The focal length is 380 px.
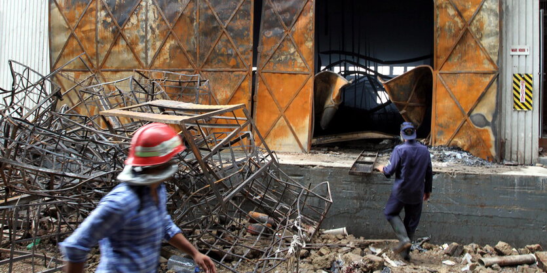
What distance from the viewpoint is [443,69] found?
7.64 m

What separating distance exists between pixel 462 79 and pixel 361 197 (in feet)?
10.9

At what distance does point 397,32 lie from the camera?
44.8ft

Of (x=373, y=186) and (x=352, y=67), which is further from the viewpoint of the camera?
(x=352, y=67)

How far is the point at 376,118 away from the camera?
13891 millimetres

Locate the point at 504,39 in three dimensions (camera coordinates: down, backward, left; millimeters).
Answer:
(-1870, -7305, -4447)

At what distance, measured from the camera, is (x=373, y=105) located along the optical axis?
46.5 feet

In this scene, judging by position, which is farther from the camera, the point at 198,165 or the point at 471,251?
the point at 471,251

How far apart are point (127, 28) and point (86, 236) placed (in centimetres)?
837

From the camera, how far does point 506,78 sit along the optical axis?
23.9ft

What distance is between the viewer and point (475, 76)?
24.3 ft

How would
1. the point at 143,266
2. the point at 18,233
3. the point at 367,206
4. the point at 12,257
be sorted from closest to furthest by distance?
1. the point at 143,266
2. the point at 12,257
3. the point at 18,233
4. the point at 367,206

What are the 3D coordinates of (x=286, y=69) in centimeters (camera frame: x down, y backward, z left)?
(-151, -845, -29)

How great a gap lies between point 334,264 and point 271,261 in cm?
84

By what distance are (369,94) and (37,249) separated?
1180cm

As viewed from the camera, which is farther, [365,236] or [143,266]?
[365,236]

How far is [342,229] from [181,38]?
18.6 feet

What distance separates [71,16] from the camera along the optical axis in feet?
30.5

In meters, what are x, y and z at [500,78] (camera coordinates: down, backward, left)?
(-1.12, -7.27, -4.35)

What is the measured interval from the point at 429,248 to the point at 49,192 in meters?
5.45

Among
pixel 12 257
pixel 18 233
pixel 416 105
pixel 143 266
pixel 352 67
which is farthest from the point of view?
pixel 352 67

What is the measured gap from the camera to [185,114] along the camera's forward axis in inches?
216

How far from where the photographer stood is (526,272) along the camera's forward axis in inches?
203
